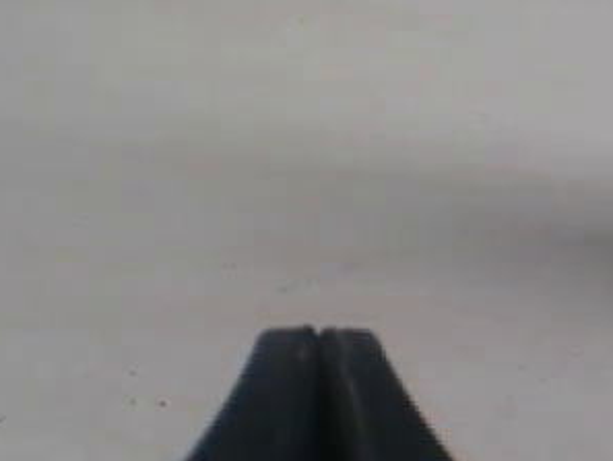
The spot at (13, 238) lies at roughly 0.395 m from the camera.
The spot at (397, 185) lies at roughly 0.429 m from the camera.
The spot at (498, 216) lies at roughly 0.417 m from the camera.
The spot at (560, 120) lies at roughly 0.472 m from the camera.
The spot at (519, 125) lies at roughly 0.468 m from the camera.
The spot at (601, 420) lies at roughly 0.342 m from the camera.
